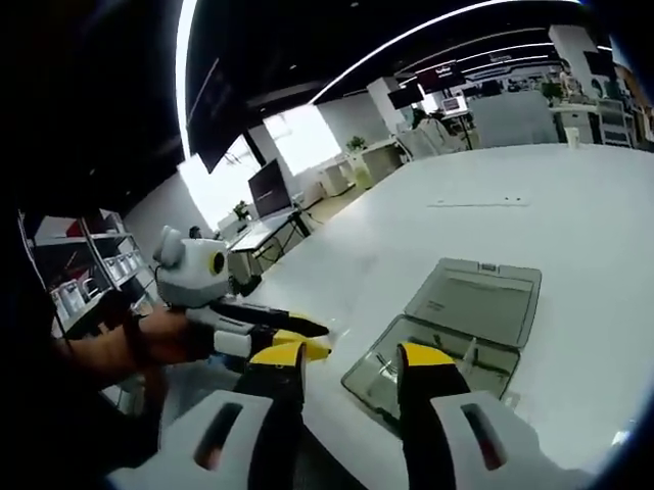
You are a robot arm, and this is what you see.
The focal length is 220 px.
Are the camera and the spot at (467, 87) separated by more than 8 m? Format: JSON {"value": false}
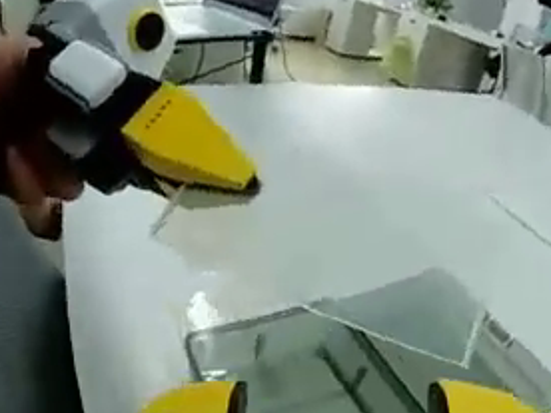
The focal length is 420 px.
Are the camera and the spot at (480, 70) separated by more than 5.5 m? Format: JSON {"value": false}
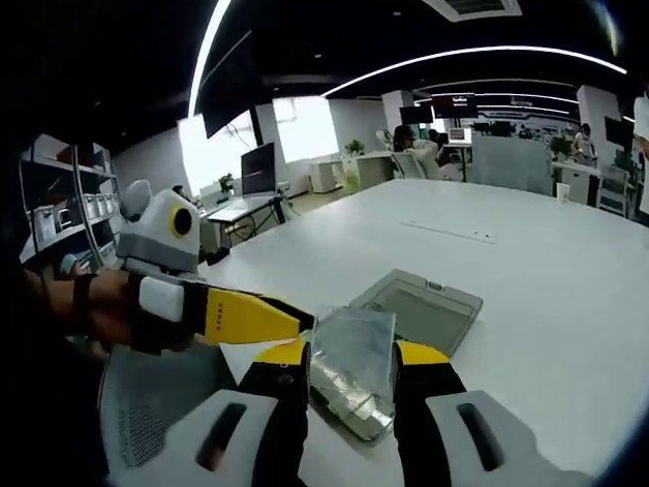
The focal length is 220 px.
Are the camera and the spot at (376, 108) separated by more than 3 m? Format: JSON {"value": true}
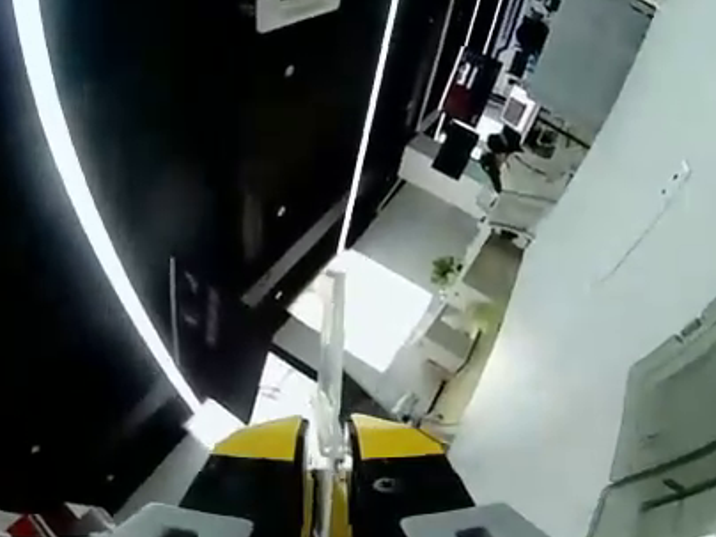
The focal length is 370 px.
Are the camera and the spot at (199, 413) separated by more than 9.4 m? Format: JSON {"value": false}
